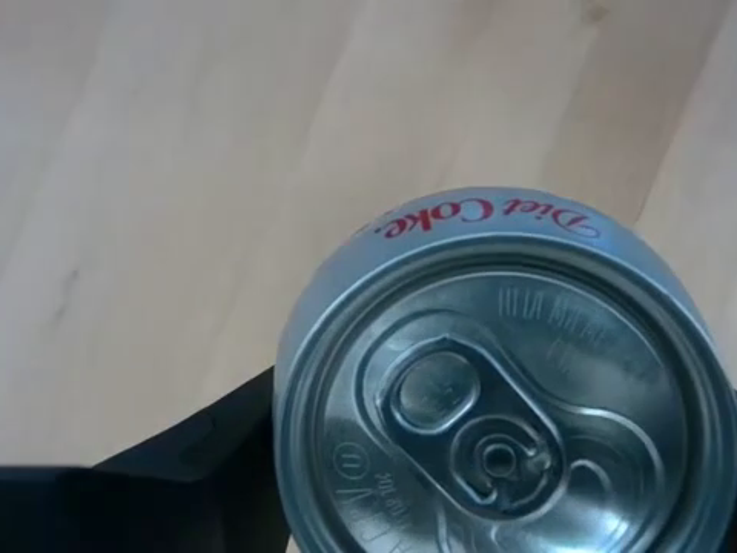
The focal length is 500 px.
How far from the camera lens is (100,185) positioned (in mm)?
209

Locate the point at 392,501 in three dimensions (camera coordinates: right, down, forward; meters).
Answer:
(0.004, 0.033, 0.072)

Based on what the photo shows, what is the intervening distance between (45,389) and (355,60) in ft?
0.608

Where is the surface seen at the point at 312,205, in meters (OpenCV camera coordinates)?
(-0.022, -0.029, 0.206)

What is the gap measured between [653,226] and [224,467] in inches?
7.84

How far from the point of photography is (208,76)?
20.7cm

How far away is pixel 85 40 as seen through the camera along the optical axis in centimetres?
20.9

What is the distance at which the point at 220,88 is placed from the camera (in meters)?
0.207

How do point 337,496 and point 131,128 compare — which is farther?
point 131,128

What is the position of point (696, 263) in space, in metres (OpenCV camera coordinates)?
(0.138, -0.006, 0.199)

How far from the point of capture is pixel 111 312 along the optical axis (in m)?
0.210

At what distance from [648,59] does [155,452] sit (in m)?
0.227

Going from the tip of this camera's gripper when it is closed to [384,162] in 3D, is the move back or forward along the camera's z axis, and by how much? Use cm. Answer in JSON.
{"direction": "forward", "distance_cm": 9.6}

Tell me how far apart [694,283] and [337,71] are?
0.569ft

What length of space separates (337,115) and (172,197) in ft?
0.245

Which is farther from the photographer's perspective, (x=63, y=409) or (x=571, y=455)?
(x=63, y=409)

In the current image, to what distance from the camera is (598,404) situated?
0.068 meters

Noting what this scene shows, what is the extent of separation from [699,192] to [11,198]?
284mm

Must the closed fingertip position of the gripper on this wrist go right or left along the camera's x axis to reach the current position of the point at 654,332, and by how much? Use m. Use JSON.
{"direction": "right", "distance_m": 0.021}

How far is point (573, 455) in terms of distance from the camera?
0.068 m

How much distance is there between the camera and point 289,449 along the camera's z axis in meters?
0.070

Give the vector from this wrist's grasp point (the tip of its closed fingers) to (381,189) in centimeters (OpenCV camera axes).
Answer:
(-1.2, -5.6, 9.6)

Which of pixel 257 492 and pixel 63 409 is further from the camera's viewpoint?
pixel 63 409

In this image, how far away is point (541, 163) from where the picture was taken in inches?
7.93

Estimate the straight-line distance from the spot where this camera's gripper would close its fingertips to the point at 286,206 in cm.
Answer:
12.1
